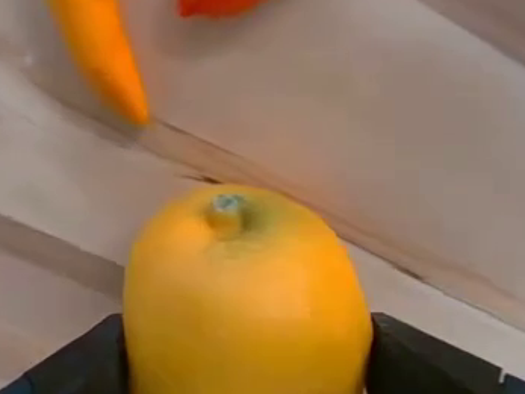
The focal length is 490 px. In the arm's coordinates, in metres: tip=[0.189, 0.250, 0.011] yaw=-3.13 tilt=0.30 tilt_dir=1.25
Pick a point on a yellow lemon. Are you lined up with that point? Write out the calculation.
Yellow lemon: pixel (247, 340)
Going straight down, the gripper lands at: (258, 331)
Error right in the picture: about -0.002 m
Error up in the picture: about 0.019 m
Picture right, in the arm's axes = (cos(yaw), sin(yaw)) = (cos(-3.13), sin(-3.13)) = (-1.000, -0.012)
Picture up, in the arm's axes = (-sin(yaw), cos(yaw)) = (0.012, -1.000)
Move = error right * picture right + error up * picture up = -0.002 * (-1.000, -0.012) + 0.019 * (0.012, -1.000) = (0.002, -0.019) m
Goal = tip + move = (0.189, 0.250) + (0.002, -0.019) = (0.191, 0.231) m
Distance to move = sqrt(0.002^2 + (-0.019)^2) = 0.019 m
Lined up (within 0.02 m)? 0.019 < 0.02, so yes
